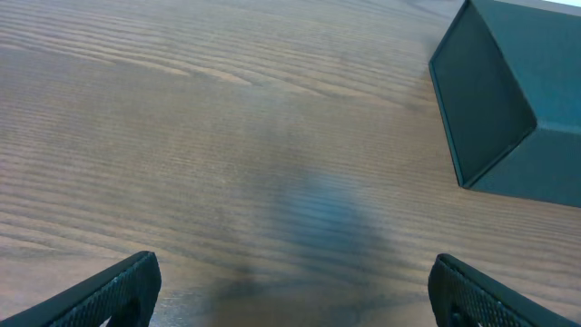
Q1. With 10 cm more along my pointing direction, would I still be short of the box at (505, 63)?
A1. yes

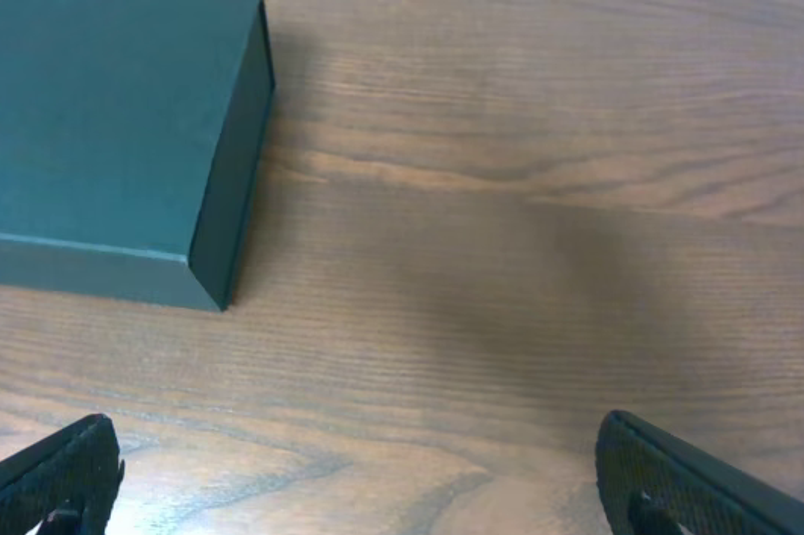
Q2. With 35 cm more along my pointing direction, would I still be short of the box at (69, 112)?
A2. no

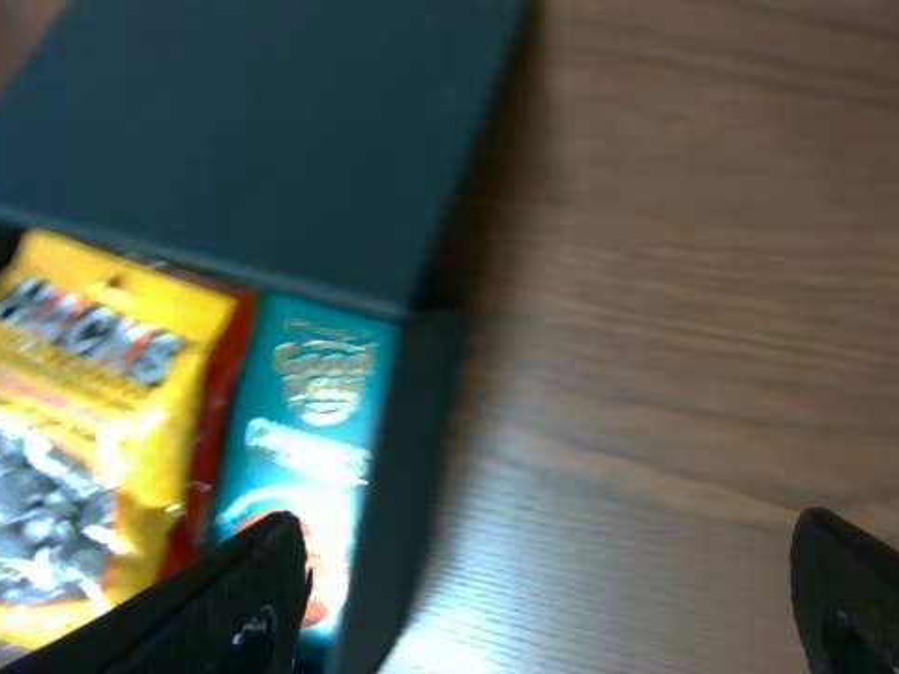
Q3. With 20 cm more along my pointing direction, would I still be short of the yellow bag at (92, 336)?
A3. no

